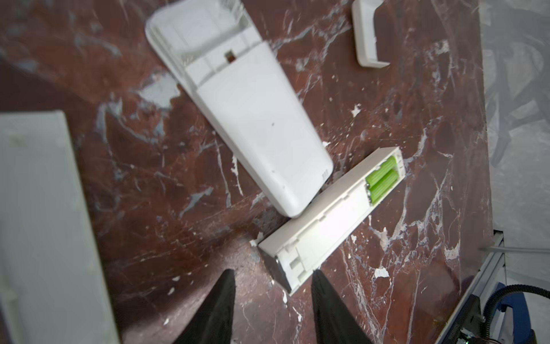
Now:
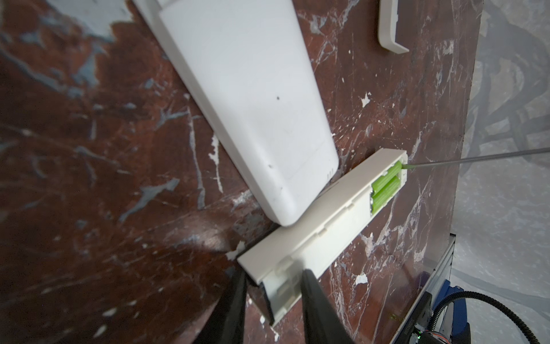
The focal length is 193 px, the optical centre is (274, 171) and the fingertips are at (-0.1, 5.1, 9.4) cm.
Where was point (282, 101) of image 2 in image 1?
[276, 125]
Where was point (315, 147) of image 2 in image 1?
[308, 155]
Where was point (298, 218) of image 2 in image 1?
[302, 210]
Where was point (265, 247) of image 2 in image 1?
[278, 234]
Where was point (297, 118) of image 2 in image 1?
[289, 135]
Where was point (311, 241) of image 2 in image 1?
[313, 225]
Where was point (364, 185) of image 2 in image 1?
[357, 179]
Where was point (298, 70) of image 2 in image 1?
[285, 102]
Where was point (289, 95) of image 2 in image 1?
[280, 120]
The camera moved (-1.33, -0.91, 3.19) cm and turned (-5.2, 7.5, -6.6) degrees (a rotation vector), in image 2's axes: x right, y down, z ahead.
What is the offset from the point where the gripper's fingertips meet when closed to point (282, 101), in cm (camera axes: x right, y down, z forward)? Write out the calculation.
Match in image 1: (276, 125)
Lens distortion: small
With the camera's turn undone = (276, 125) rotated by (5.2, -7.5, 6.6) degrees = (257, 105)
Disparity in x = 257 - 282 = -25 px
Pixels from centre = 257 - 274 = -17 px
Depth = (focal length × move right - pixels from centre × move ahead) / disparity = (193 × (-1.33) - (-17) × 3.19) / (-25) = (-256.69 - (-54.23)) / (-25) = -202.46 / (-25) = 8.1 cm
Right of the camera ≈ 0.4 cm
Down from the camera ≈ -2.7 cm
Offset = (right, down, depth) - fingertips = (0.4, -2.7, 8.1) - (-0.1, 5.1, 9.4) = (0.5, -7.8, -1.3) cm
Between the fingers? no
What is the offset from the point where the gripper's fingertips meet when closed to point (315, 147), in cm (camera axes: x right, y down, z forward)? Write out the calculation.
Match in image 1: (308, 155)
Lens distortion: small
With the camera's turn undone = (308, 155) rotated by (5.2, -7.5, 6.6) degrees = (285, 140)
Disparity in x = 285 - 315 = -30 px
Pixels from centre = 285 - 274 = 11 px
Depth = (focal length × move right - pixels from centre × move ahead) / disparity = (193 × (-1.33) - 11 × 3.19) / (-30) = (-256.69 - 35.09) / (-30) = -291.78 / (-30) = 9.7 cm
Right of the camera = (x - centre x) × depth / focal length = (315 - 274) × 9.7 / 193 = 2.1 cm
Down from the camera = (y - centre y) × depth / focal length = (147 - 171) × 9.7 / 193 = -1.2 cm
Offset = (right, down, depth) - fingertips = (2.1, -1.2, 9.7) - (-0.1, 5.1, 9.4) = (2.2, -6.3, 0.3) cm
Between the fingers? no
